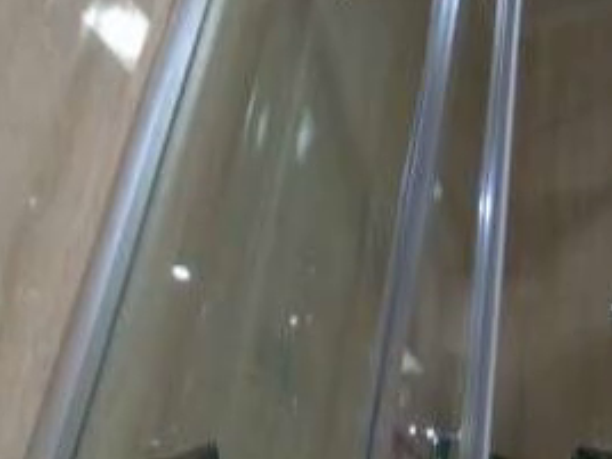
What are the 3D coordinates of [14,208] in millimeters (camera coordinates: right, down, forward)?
(-293, -16, 779)

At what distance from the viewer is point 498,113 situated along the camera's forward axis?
0.644 meters

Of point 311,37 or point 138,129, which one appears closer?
point 138,129

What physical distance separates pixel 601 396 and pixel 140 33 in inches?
36.44

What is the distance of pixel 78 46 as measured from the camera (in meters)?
0.859

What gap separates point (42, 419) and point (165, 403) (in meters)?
0.121

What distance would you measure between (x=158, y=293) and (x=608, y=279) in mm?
939

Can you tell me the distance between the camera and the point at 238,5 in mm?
1014

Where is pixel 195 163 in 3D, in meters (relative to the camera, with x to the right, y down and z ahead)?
(-0.131, -0.060, 0.915)

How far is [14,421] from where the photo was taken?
0.759 metres

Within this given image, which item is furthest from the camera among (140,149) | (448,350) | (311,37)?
(311,37)

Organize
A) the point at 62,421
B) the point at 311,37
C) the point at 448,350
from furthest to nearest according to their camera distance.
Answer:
1. the point at 311,37
2. the point at 62,421
3. the point at 448,350

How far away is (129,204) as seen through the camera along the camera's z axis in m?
0.866

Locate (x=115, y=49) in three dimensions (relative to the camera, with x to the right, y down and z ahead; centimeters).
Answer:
(-22.2, -16.0, 89.9)

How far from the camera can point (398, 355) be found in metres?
0.582

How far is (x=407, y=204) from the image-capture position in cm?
63.1

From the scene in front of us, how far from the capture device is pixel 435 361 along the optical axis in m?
0.577

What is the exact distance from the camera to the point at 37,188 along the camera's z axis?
2.631 feet

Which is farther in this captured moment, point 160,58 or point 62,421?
point 160,58

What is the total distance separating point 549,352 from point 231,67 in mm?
786

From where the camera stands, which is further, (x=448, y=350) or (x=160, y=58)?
(x=160, y=58)

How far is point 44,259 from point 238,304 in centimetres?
20.8

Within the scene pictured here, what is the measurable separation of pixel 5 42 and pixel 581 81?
127.0 cm
